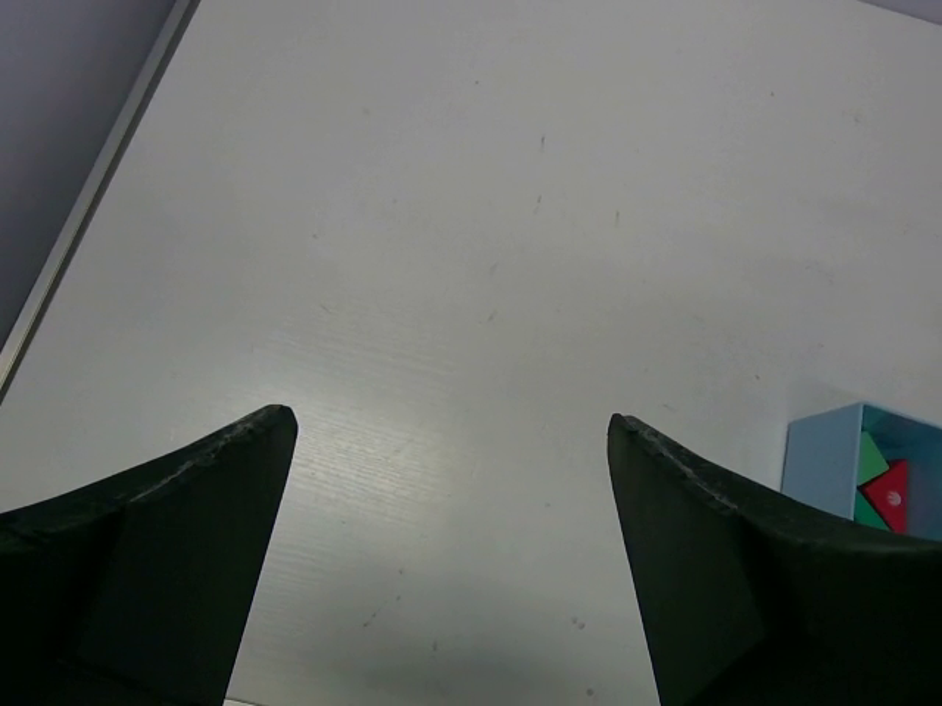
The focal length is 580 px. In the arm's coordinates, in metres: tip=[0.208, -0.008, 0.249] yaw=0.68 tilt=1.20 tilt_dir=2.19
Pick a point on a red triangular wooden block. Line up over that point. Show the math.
Red triangular wooden block: at (885, 491)
Where the gripper would land: (405, 496)
Offset right in the image ≈ 0.316 m
Offset up in the image ≈ 0.006 m
Image right, in the arm's axes = (cos(yaw), sin(yaw)) = (cos(0.68), sin(0.68)) = (0.778, 0.629)
Image up, in the arm's axes = (-sin(yaw), cos(yaw)) = (-0.629, 0.778)
Move = offset right * image right + offset up * image up = 0.316 * (0.778, 0.629) + 0.006 * (-0.629, 0.778) = (0.242, 0.203) m
Goal = tip + move = (0.208, -0.008) + (0.242, 0.203) = (0.450, 0.195) m
Distance to move = sqrt(0.242^2 + 0.203^2) = 0.316 m
Lined up already (within 0.02 m)? 0.316 >= 0.02, so no
